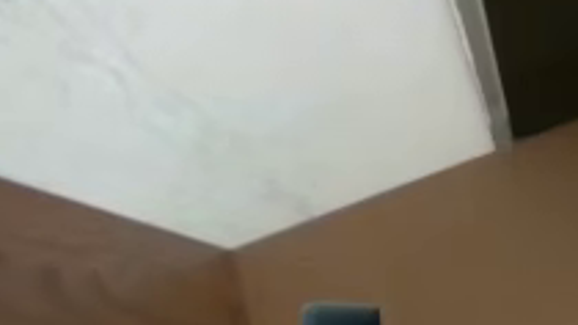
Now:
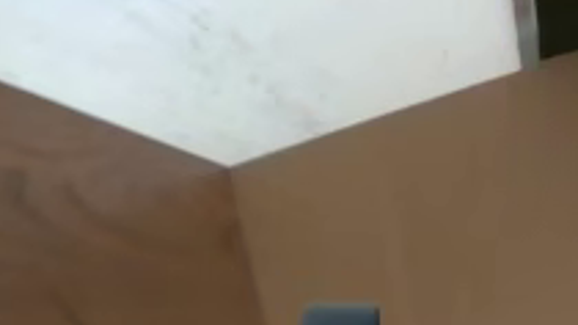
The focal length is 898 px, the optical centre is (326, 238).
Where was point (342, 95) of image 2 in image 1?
[334, 182]
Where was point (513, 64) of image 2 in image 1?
[487, 146]
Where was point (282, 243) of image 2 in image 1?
[284, 319]
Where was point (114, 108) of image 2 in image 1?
[131, 205]
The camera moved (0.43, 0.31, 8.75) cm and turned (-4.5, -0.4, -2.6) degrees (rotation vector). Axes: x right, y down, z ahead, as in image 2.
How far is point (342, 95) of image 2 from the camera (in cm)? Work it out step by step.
Same point in image 1: (334, 182)
Lens distortion: small
Corrected for the turn = (334, 182) rotated by (4.5, 0.4, 2.6) degrees = (345, 111)
Shift in y = 111 - 95 = 16 px
Pixels from centre = 111 - 238 = -127 px
Depth = (focal length × move down - pixels from centre × move ahead) / shift = (898 × 0.31 - (-127) × 8.75) / 16 = (278.38 - (-1111.25)) / 16 = 1389.63 / 16 = 86.9 cm
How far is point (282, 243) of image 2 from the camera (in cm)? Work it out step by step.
Same point in image 1: (284, 319)
Lens distortion: small
Corrected for the turn = (284, 319) rotated by (4.5, 0.4, 2.6) degrees = (288, 246)
Shift in x = 288 - 282 = 6 px, too small to triangulate
Depth by eye ≈ 102.6 cm
